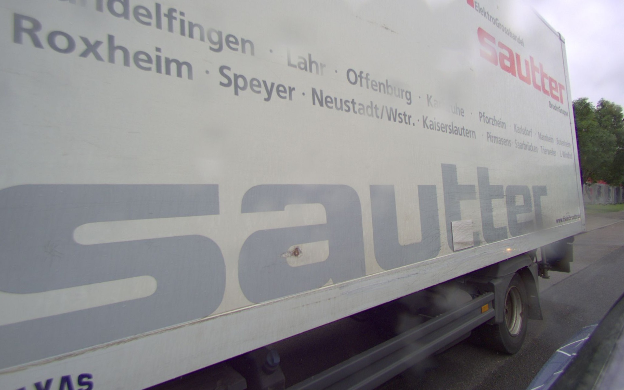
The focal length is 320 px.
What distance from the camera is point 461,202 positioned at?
2.37 metres

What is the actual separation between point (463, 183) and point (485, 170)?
36 centimetres

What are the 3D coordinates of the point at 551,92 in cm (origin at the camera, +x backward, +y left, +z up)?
(-398, -301, 117)

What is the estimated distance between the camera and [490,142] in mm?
2720

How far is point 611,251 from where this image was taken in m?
8.73

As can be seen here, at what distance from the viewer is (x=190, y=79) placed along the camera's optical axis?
1447 mm

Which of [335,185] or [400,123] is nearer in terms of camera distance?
[400,123]

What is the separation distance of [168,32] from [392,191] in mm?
1296

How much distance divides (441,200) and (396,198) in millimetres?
299

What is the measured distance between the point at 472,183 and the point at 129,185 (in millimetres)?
2311

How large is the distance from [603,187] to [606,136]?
39.6m

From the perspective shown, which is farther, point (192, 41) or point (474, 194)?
point (474, 194)

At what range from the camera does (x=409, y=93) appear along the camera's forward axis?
1.73 metres

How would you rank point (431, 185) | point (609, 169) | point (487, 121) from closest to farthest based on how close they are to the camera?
point (431, 185) → point (487, 121) → point (609, 169)

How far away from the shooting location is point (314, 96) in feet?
5.18

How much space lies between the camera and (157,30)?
1.00 m

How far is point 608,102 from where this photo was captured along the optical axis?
31608 millimetres

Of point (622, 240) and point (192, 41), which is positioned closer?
point (192, 41)

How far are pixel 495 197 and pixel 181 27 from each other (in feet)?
8.49

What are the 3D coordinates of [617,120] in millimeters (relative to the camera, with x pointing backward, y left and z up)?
(-33735, -32328, 7126)

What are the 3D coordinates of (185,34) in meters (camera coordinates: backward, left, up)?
(-1.14, 0.43, 0.53)

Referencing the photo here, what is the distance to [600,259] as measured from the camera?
25.1ft

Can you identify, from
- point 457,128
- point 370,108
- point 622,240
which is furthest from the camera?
point 622,240
